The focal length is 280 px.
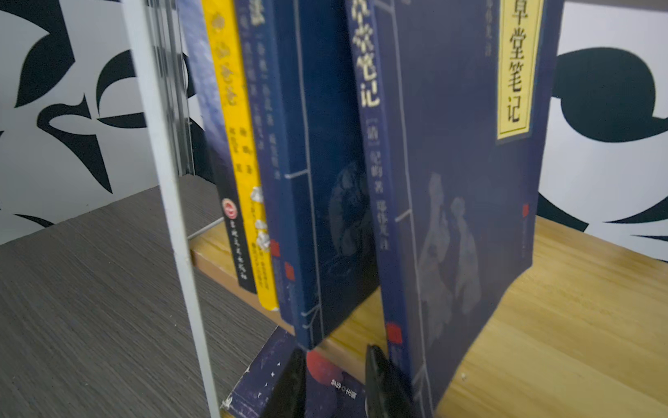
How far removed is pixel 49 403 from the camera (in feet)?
0.861

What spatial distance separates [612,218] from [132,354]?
553mm

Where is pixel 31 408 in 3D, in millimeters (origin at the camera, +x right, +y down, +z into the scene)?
(-270, 165, 258)

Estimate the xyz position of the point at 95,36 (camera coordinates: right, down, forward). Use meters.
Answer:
(-0.381, -0.259, 0.444)

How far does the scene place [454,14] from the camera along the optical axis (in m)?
0.086

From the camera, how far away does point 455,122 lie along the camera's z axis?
9.2cm

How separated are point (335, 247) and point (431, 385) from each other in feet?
0.173

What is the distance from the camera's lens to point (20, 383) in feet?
0.893

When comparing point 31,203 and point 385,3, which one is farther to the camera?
point 31,203

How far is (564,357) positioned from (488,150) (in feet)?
0.318

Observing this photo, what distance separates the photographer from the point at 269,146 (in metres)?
0.086

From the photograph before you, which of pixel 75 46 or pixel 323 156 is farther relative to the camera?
pixel 75 46

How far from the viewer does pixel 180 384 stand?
0.288 meters

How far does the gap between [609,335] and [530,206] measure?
0.233 ft

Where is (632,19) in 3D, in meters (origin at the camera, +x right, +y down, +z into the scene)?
(0.278, -0.164, 0.243)

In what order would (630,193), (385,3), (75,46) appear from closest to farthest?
(385,3), (630,193), (75,46)

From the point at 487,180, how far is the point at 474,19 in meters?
0.057

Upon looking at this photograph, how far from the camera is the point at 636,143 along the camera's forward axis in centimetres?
27.4

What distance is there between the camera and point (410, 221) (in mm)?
75

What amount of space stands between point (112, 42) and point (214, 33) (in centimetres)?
55.1

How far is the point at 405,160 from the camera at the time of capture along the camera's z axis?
73mm

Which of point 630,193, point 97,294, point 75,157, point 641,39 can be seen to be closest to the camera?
point 641,39

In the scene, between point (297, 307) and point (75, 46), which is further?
point (75, 46)
